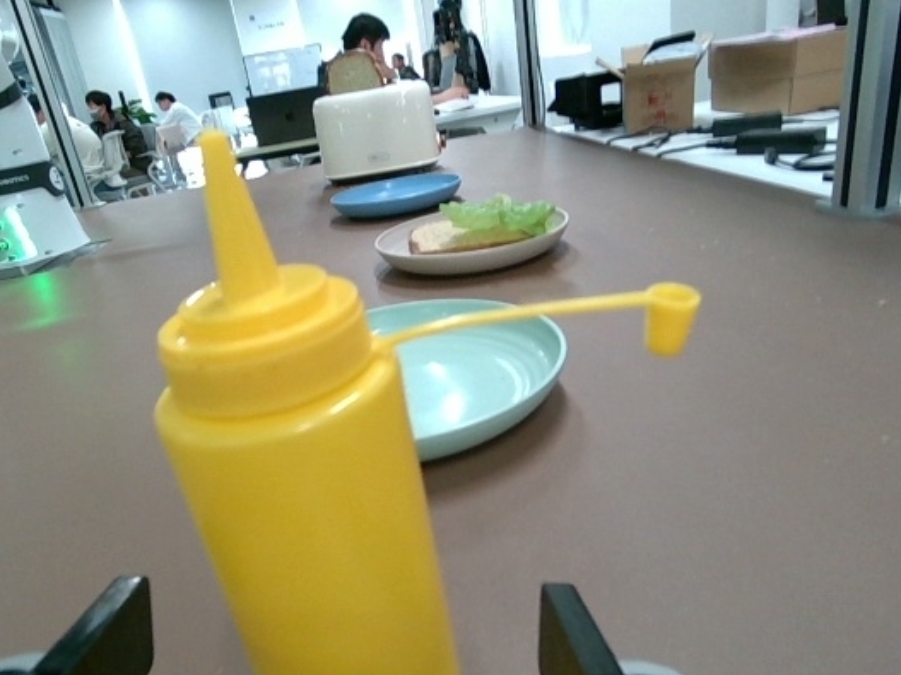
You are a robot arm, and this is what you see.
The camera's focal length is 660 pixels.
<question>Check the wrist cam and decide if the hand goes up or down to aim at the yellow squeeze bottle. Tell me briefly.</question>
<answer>I'd say up.</answer>
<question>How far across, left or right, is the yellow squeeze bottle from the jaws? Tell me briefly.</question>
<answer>0.3 inches to the left, approximately.</answer>
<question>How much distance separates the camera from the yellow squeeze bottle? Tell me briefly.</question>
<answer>4.1 inches from the camera.</answer>
